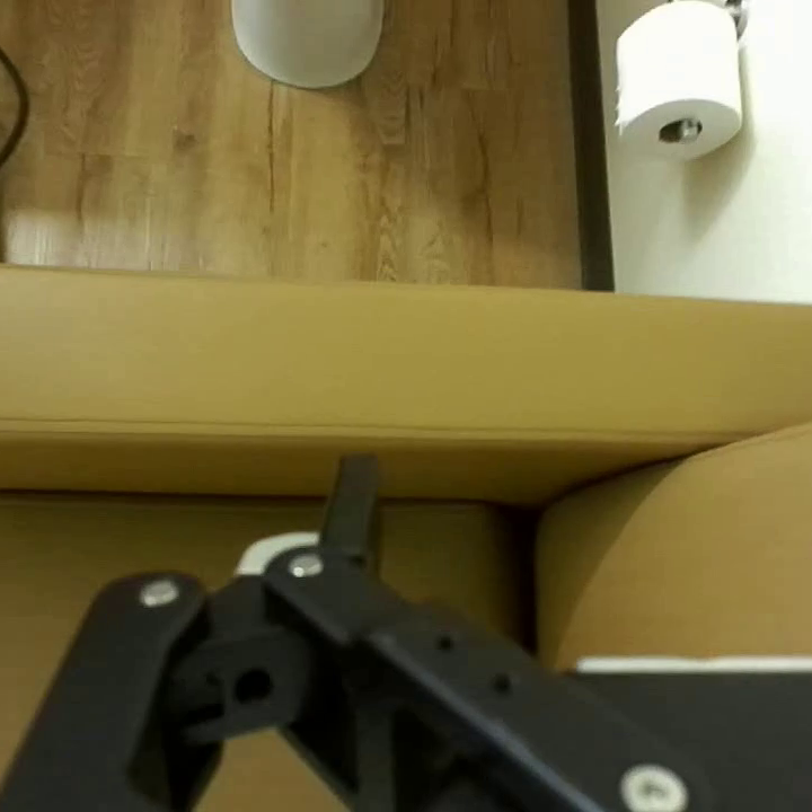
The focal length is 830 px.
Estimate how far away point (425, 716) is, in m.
0.09
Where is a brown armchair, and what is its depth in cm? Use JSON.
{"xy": [292, 361], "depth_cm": 48.7}
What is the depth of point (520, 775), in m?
0.07
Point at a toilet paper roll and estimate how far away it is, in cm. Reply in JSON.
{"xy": [670, 68], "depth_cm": 78.8}
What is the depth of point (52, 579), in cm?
64.4
